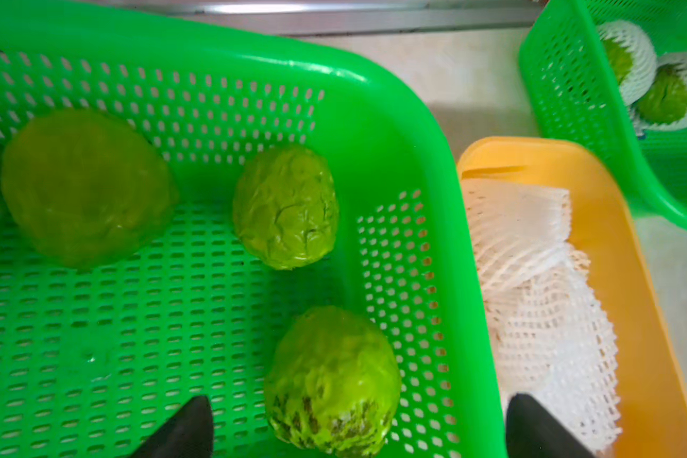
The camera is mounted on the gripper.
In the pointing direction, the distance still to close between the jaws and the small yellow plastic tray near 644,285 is one hundred fifty-six millimetres.
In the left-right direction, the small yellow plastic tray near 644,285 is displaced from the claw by two hundred sixteen millimetres to the right.
